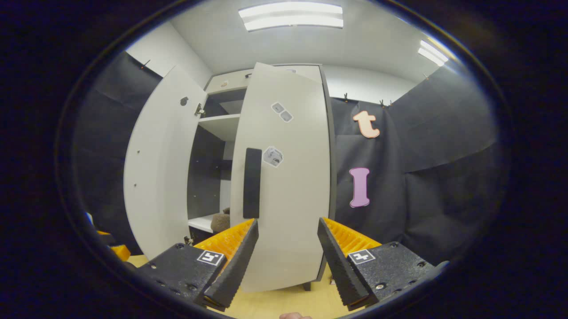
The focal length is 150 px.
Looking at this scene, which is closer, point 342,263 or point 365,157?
point 342,263

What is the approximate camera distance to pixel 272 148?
34.9cm

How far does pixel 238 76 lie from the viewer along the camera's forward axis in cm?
49.8

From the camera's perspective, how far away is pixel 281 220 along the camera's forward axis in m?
0.319

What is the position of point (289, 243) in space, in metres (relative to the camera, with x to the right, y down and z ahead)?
(0.011, 0.230, 0.310)

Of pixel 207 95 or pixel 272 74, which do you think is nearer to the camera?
pixel 272 74

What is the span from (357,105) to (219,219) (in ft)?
4.312

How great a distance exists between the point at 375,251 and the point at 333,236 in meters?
0.046

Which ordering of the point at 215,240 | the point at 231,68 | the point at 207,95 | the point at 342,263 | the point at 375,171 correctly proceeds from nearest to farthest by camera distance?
the point at 342,263, the point at 215,240, the point at 207,95, the point at 375,171, the point at 231,68

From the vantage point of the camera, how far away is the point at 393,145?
33.44 inches

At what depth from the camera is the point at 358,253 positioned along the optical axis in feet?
0.215

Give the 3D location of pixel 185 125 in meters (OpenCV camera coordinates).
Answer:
(-0.353, -0.152, 0.399)

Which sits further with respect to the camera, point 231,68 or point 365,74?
point 231,68

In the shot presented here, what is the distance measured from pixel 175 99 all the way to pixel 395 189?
1.321 m

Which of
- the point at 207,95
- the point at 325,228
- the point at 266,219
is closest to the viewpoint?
the point at 325,228

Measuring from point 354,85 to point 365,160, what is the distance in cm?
93.8

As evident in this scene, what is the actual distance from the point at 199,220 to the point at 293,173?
42.7 centimetres

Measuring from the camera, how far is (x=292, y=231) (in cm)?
31.8

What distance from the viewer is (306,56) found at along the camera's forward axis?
1310 millimetres

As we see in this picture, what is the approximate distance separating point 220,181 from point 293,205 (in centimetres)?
50.6

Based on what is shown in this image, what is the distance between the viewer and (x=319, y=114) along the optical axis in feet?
1.292

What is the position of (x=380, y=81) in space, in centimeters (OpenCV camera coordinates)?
(112.7, -109.4, 111.8)

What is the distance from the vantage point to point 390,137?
87.3cm
